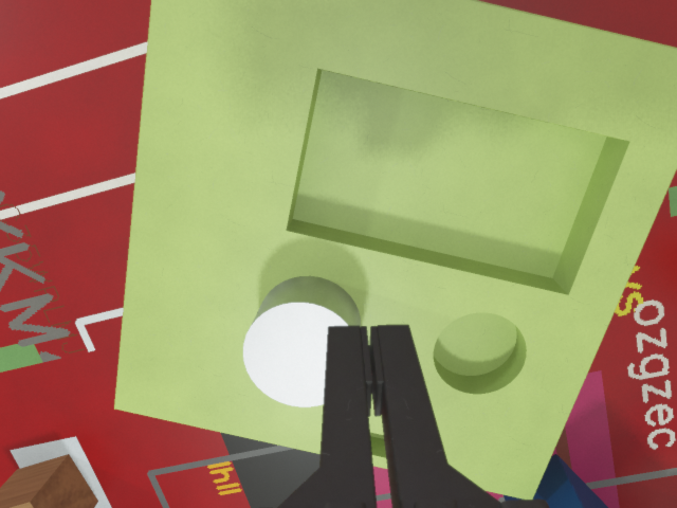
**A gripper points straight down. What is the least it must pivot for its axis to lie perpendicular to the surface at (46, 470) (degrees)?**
approx. 90°

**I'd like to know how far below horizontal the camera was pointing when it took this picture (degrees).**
approx. 72°

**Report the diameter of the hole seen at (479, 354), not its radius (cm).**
approx. 3.2 centimeters

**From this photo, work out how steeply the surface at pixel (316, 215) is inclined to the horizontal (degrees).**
approx. 0°

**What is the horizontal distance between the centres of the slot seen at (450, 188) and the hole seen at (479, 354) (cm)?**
approx. 6.0 centimeters

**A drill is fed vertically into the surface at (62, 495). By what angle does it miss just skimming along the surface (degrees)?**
approx. 0°

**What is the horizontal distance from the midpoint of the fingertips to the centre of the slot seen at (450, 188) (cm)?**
approx. 3.7 centimeters

